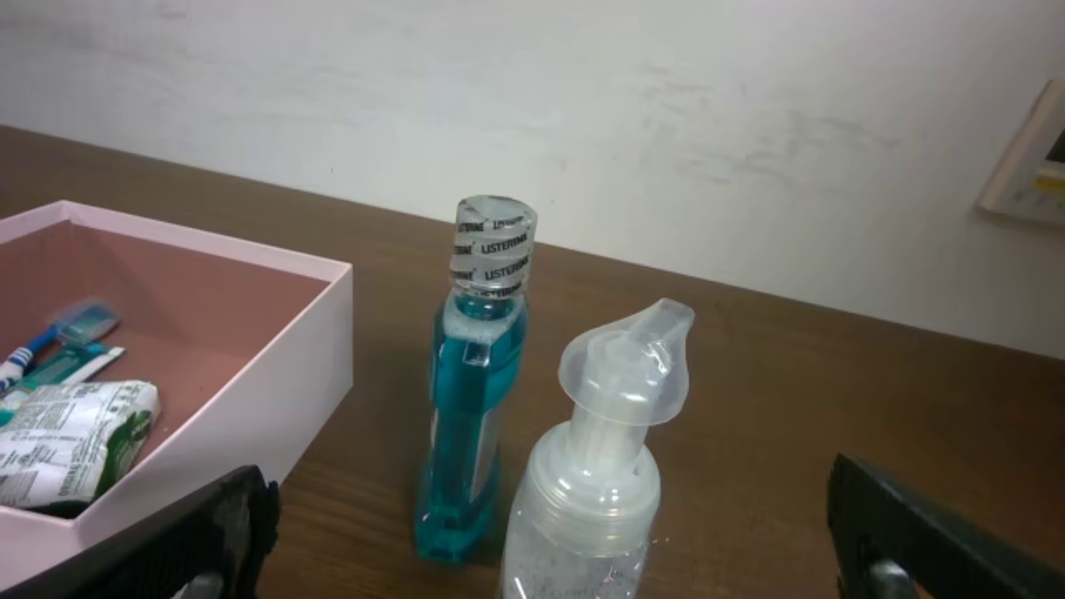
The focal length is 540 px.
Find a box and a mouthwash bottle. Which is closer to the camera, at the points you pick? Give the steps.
Box: at (230, 305), depth ~ 34.9 cm
Mouthwash bottle: at (483, 316), depth ~ 21.2 cm
Comparison: 21.2 < 34.9
Closer to the camera: mouthwash bottle
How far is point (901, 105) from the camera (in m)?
0.513
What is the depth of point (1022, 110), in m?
0.497
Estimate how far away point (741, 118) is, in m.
0.543
